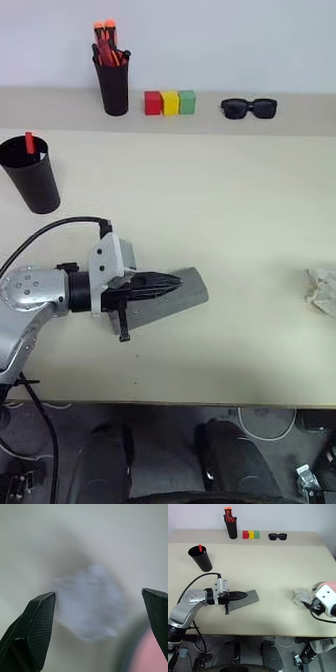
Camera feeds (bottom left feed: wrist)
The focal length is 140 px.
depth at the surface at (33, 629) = 0.063 meters
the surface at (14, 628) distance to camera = 0.060 meters
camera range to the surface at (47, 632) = 0.080 meters
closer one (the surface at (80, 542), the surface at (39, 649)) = the surface at (39, 649)
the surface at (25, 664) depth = 0.061 meters
